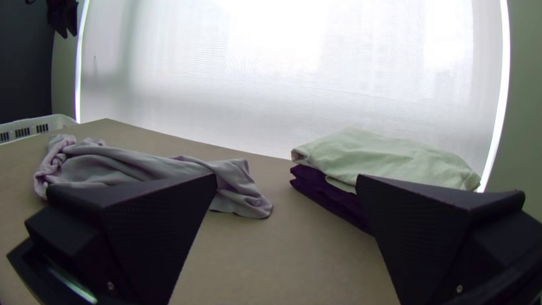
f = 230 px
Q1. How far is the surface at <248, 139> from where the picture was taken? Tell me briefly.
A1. Roughly 67.5 centimeters.

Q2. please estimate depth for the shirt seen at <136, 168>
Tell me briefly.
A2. The camera is 33.2 centimeters from the shirt seen at <136, 168>.

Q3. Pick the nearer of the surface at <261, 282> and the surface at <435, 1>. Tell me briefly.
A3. The surface at <261, 282> is closer.

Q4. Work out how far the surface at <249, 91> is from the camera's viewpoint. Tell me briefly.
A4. 63.2 centimeters, roughly.

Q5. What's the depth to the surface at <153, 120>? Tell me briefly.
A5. Roughly 76.3 centimeters from the viewpoint.

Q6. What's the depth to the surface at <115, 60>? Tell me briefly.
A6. Roughly 75.4 centimeters from the viewpoint.

